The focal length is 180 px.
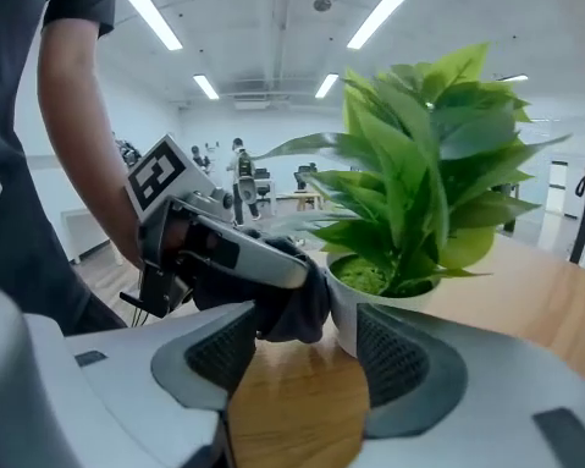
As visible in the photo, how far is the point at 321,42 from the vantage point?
2584 mm

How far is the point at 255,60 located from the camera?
3.055 meters

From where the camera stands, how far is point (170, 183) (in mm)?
145

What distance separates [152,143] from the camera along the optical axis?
3.696 meters

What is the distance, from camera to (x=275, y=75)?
144.95 inches

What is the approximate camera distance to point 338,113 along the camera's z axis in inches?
200.13

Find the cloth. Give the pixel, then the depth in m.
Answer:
(293,313), 0.173 m

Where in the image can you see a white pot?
(380, 295)

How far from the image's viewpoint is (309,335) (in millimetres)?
183

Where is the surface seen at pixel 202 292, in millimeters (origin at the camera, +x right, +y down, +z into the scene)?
(-85, 56, 164)

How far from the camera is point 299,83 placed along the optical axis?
13.817ft
